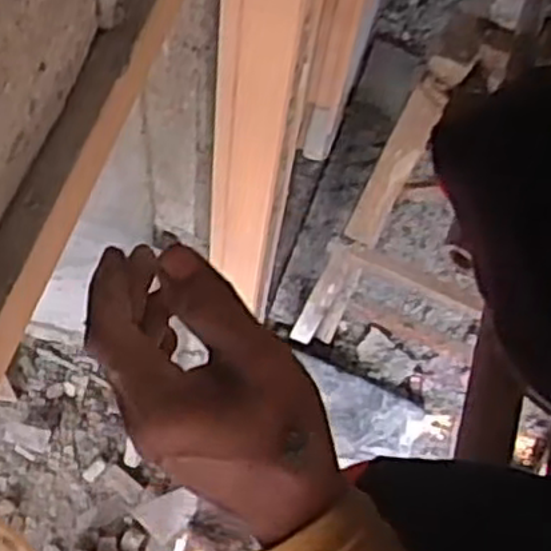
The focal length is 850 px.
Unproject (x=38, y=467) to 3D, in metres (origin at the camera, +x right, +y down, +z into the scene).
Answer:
(-0.705, 0.570, 2.474)

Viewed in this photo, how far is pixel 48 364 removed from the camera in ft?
8.497

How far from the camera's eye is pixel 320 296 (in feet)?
7.441

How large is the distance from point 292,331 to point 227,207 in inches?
35.34

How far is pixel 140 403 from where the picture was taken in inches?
12.26

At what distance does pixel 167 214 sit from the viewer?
1853mm

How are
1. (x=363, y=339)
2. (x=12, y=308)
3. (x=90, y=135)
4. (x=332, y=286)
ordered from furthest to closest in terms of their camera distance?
1. (x=363, y=339)
2. (x=332, y=286)
3. (x=90, y=135)
4. (x=12, y=308)

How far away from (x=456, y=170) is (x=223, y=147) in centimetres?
112.1

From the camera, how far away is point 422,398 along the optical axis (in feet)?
8.953

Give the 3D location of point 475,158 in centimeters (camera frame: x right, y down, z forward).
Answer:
(12.8, -7.5, 55.7)

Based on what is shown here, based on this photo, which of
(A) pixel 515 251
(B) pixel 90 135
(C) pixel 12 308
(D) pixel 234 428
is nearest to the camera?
(D) pixel 234 428

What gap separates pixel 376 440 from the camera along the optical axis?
2.626 metres

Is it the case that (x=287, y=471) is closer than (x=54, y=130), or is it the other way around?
(x=287, y=471)

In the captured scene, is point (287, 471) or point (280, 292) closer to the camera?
point (287, 471)

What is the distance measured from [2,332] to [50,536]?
2157 millimetres

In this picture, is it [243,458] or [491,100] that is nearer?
[243,458]

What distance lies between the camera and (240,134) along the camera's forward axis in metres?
1.616

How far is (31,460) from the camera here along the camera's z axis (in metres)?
2.475

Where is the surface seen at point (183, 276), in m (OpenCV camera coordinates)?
(-0.035, 0.001, 0.324)

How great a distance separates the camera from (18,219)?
440 millimetres

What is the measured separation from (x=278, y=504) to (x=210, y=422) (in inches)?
1.71

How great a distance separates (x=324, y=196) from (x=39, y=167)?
8.258 feet

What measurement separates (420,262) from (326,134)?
0.543 meters
